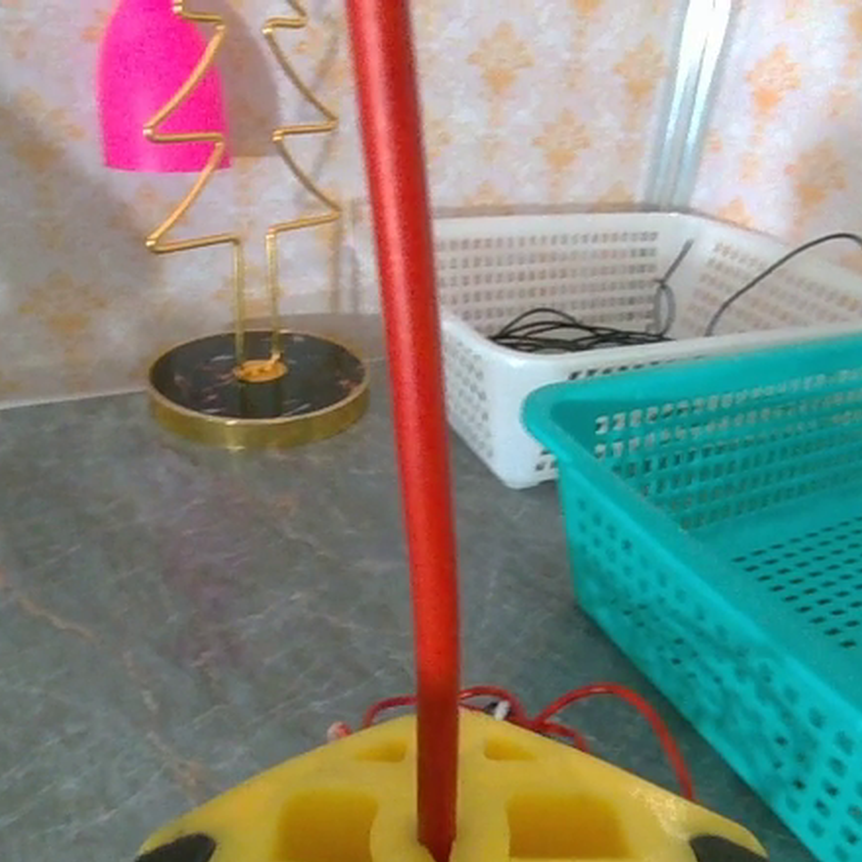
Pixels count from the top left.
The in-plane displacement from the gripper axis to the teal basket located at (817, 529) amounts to 0.22 m right and 0.16 m down.
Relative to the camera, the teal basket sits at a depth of 0.46 m.
